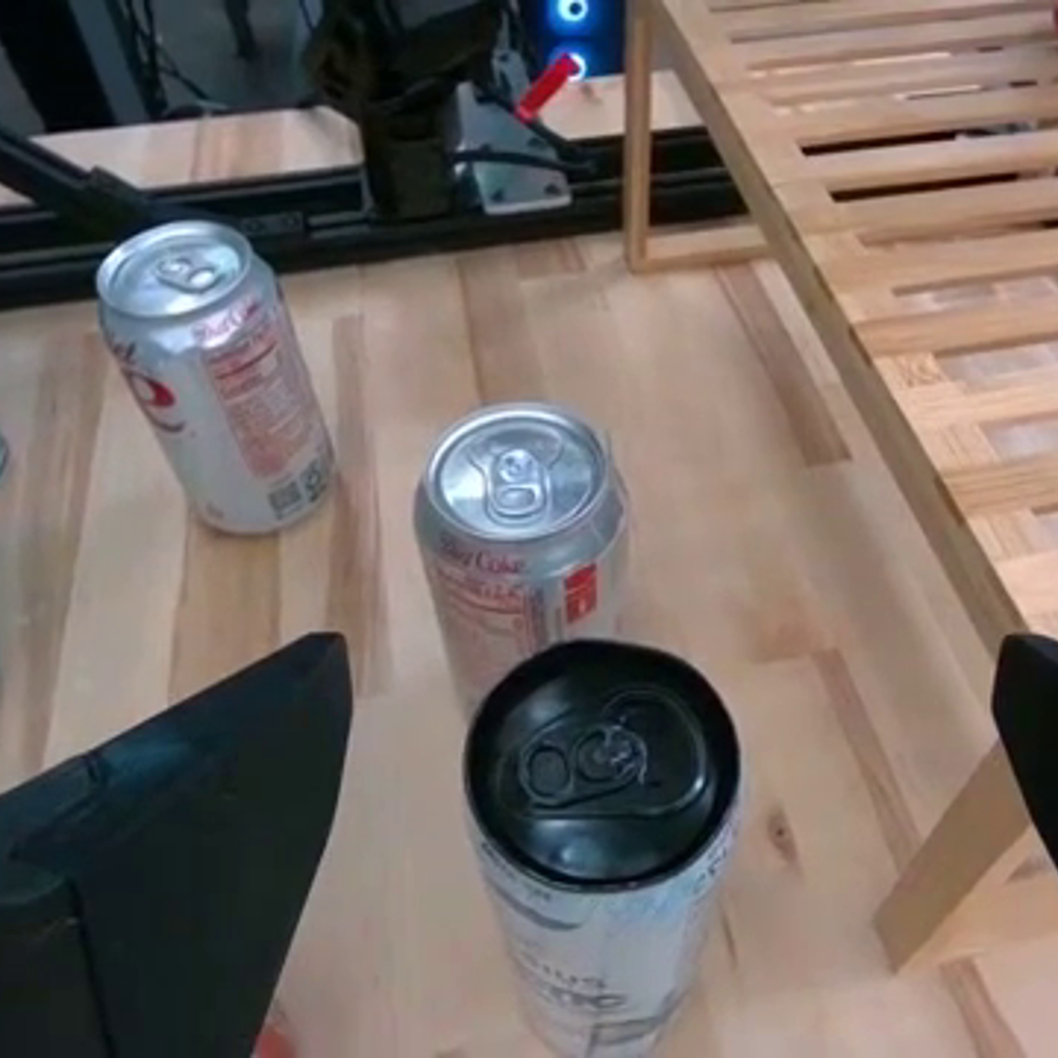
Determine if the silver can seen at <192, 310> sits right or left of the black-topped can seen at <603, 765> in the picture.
Left

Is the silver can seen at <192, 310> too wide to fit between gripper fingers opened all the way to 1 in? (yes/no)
Yes

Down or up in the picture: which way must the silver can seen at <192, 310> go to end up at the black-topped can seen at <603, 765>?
Down

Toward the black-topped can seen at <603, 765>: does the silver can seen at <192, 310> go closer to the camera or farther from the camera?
Closer

